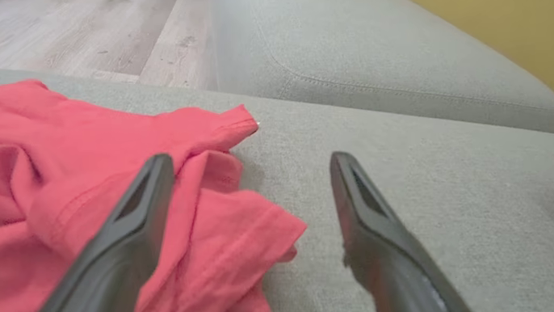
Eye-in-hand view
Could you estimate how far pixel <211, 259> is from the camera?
About 14.4 cm from the camera.
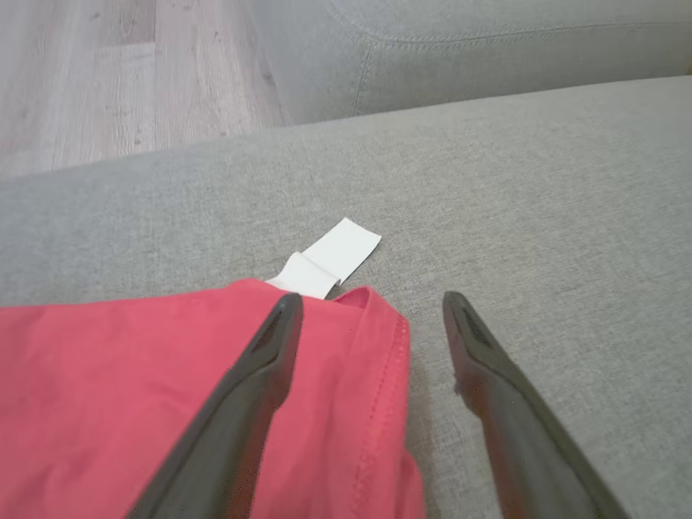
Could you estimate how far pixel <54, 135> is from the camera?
About 73.5 cm from the camera.
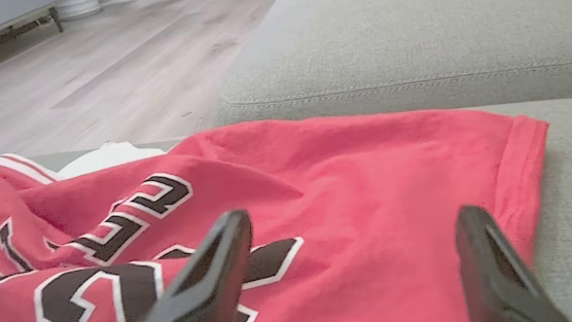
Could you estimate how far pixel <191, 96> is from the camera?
About 166.7 cm from the camera.
